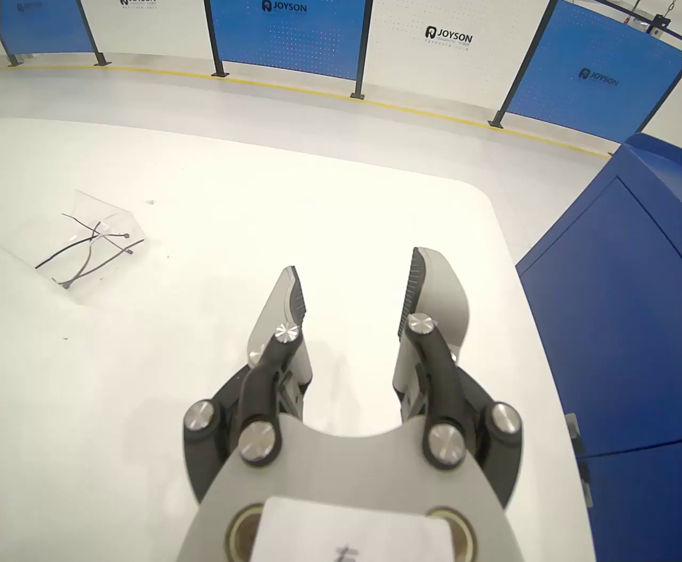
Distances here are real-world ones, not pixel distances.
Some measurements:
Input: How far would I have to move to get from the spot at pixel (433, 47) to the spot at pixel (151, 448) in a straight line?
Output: Straight line: 120.7 inches.
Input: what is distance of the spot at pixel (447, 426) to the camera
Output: Around 2.3 inches.
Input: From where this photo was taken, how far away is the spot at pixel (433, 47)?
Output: Roughly 86.0 inches.
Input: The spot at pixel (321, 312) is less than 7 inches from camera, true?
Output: No
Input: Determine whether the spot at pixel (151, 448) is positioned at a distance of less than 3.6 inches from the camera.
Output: No
